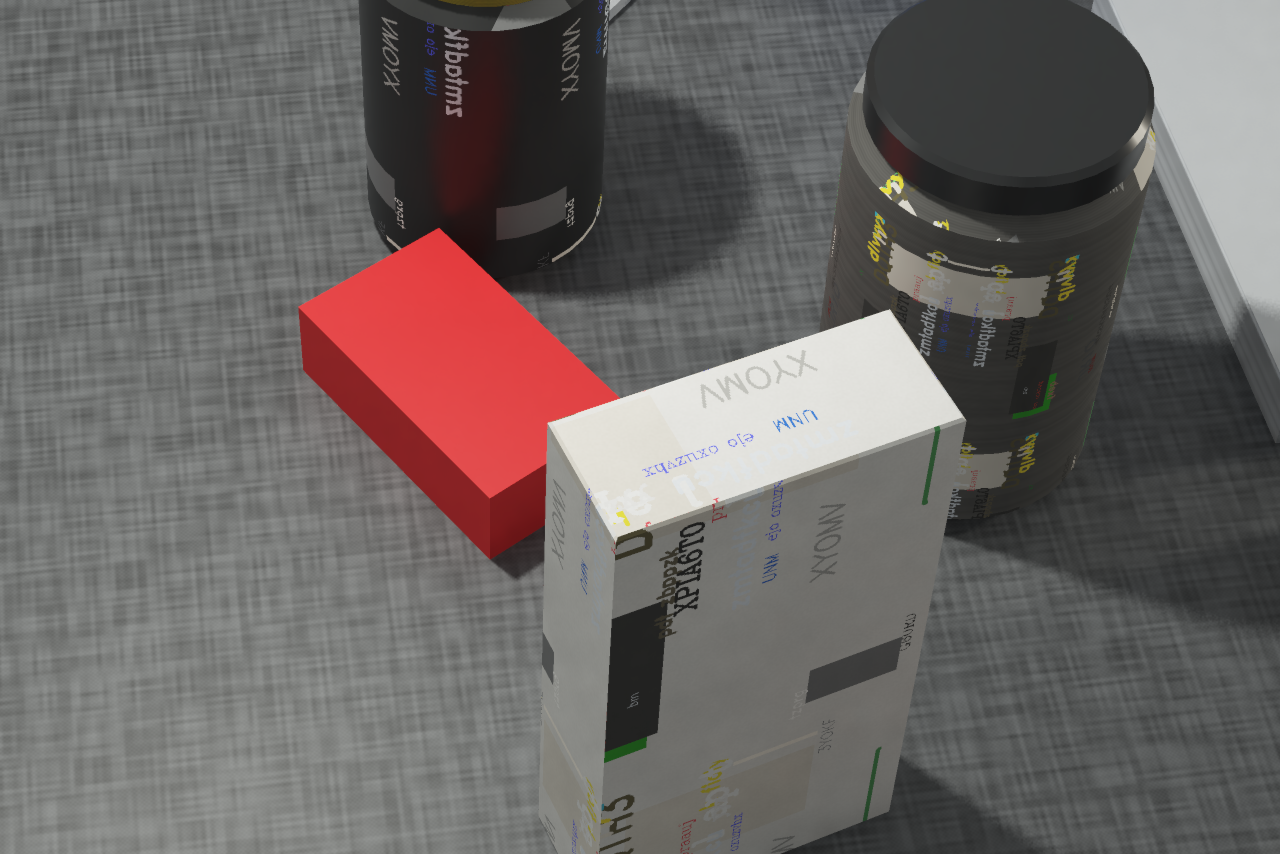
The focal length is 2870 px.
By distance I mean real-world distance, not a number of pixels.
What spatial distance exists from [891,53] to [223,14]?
314mm

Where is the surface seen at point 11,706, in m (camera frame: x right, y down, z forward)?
(-0.183, 0.082, 0.838)

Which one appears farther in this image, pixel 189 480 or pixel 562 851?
pixel 189 480

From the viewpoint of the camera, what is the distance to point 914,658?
0.765 metres

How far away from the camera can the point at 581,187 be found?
3.069 feet

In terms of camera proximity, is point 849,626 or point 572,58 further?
point 572,58

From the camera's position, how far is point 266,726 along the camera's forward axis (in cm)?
83.7

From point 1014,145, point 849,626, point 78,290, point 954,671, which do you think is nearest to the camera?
point 849,626

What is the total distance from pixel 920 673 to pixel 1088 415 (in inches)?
3.92

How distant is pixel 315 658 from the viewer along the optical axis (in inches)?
33.57

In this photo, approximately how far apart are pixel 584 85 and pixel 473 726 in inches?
8.12

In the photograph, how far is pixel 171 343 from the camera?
36.57 inches

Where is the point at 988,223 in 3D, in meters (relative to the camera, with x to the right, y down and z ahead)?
(0.096, -0.056, 0.792)

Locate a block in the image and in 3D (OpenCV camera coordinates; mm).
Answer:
(449, 383), at (-59, -13, 883)

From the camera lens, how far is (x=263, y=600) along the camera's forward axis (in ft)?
2.839

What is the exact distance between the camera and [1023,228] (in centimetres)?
79.2

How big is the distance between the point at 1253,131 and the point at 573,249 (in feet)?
0.774

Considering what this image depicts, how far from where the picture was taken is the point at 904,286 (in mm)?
819
